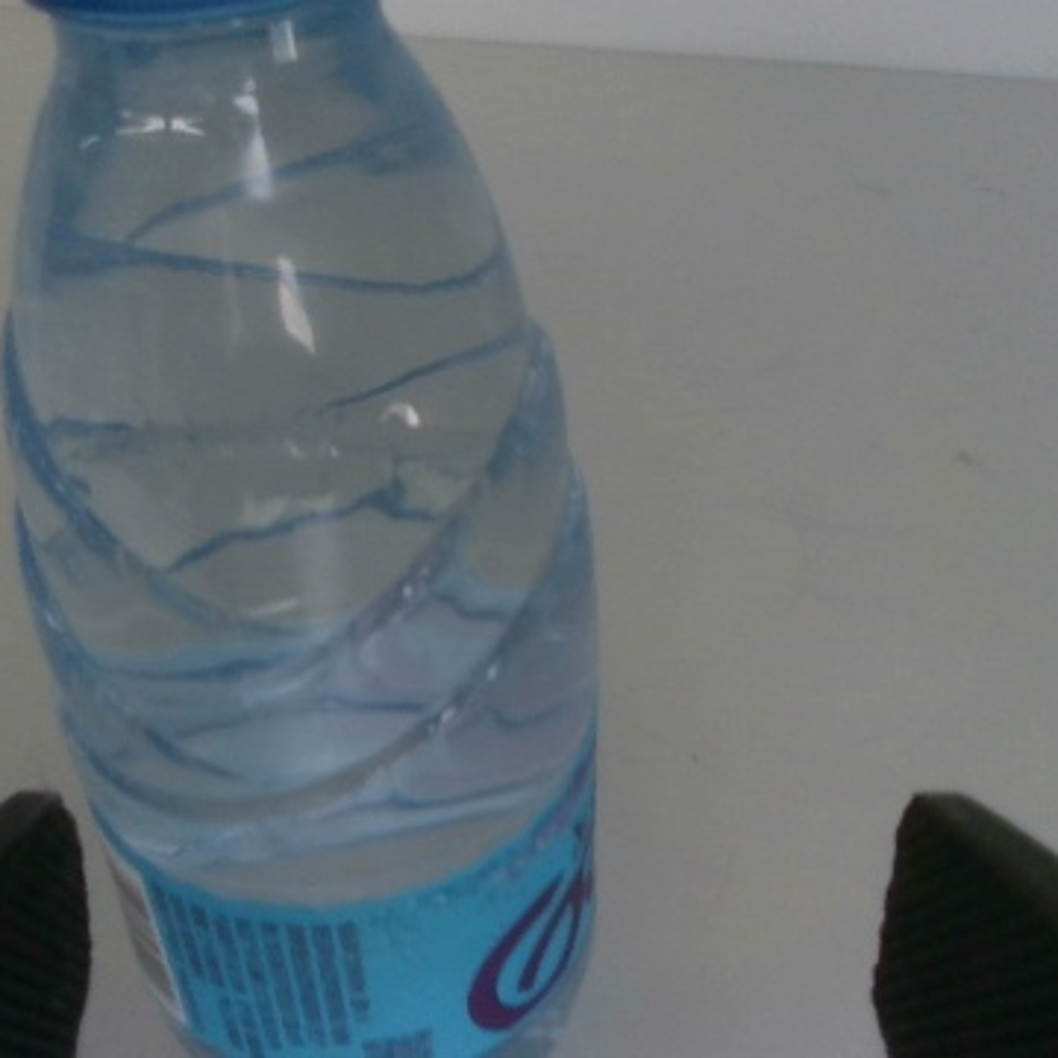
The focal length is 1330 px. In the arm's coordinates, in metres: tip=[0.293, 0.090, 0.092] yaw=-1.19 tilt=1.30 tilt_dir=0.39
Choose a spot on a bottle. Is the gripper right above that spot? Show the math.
Bottle: at (245, 542)
Where the gripper would land: below the image
Gap right in the image ≈ -0.048 m
Gap up in the image ≈ 0.157 m
Image right, in the arm's axes = (cos(yaw), sin(yaw)) = (cos(-1.19), sin(-1.19)) = (0.372, -0.928)
Image up, in the arm's axes = (-sin(yaw), cos(yaw)) = (0.928, 0.372)
Move = gap right * image right + gap up * image up = -0.048 * (0.372, -0.928) + 0.157 * (0.928, 0.372) = (0.128, 0.103) m
New position = tip + move = (0.293, 0.090) + (0.128, 0.103) = (0.421, 0.193) m
Distance to move = sqrt(0.128^2 + 0.103^2) = 0.164 m
Lined up (within 0.02 m)? 0.164 >= 0.02, so no
